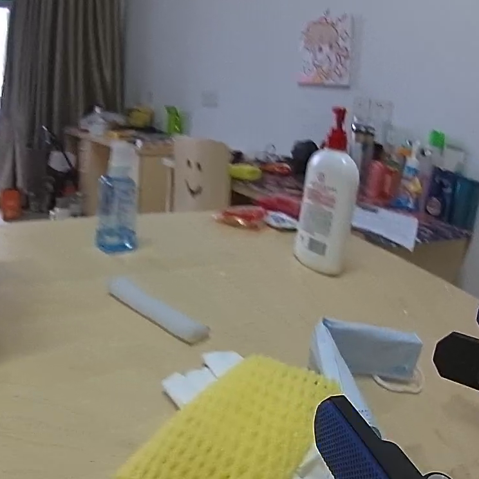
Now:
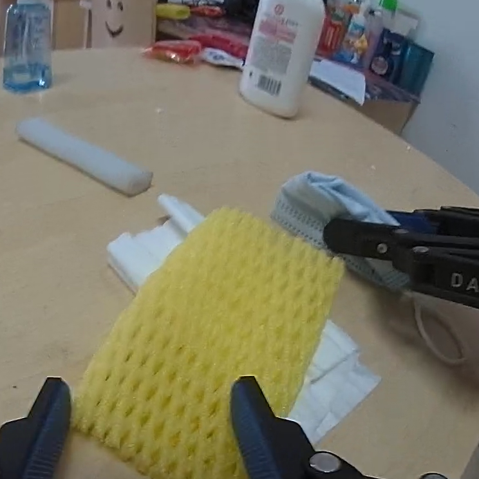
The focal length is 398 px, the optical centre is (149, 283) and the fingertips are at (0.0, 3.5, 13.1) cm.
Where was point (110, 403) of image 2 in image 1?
[153, 474]
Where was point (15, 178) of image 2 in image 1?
[104, 323]
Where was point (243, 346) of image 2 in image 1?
[251, 443]
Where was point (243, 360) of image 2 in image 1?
[249, 452]
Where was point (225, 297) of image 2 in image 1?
[244, 411]
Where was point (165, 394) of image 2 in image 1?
[190, 471]
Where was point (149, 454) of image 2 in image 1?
out of view
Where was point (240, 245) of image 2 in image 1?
[258, 379]
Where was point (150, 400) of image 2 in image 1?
[179, 474]
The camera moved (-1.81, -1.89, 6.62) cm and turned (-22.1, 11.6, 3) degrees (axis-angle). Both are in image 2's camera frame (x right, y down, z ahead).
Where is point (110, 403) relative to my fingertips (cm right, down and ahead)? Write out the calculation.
In image 1: (153, 474)
Lens distortion: too large to triangulate
Depth ≈ 12.3 cm
Right of the camera ≈ -1.2 cm
Down from the camera ≈ 3.9 cm
From the fingertips = (right, down, depth) − fingertips = (-1.2, 3.9, 12.3) − (0.0, 3.5, 13.1) = (-1.2, 0.4, -0.8) cm
Between the fingers? yes
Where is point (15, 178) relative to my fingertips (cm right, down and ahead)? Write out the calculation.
In image 1: (104, 323)
Lens distortion: too large to triangulate
Depth ≈ 22.7 cm
Right of the camera ≈ -8.2 cm
Down from the camera ≈ -6.4 cm
From the fingertips = (right, down, depth) − fingertips = (-8.2, -6.4, 22.7) − (0.0, 3.5, 13.1) = (-8.2, -9.9, 9.6) cm
Between the fingers? no
